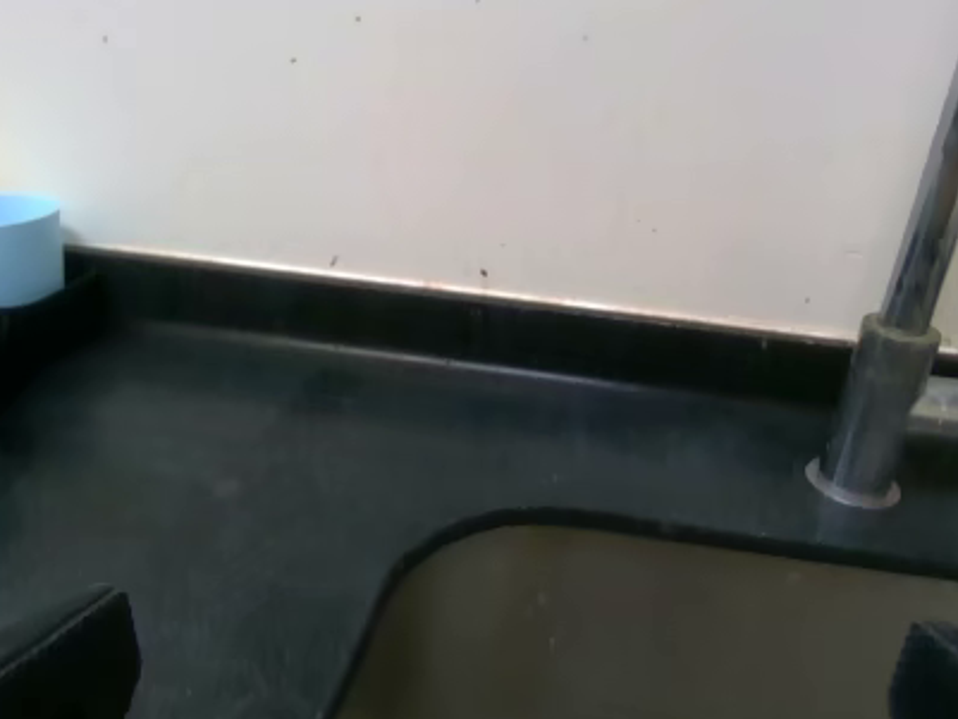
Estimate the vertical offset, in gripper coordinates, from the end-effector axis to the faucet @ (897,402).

down by 11.6 cm

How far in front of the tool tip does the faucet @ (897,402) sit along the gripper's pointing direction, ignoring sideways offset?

~25.9 cm

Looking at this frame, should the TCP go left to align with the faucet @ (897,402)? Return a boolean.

false

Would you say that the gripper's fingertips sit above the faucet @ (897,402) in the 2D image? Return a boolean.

false

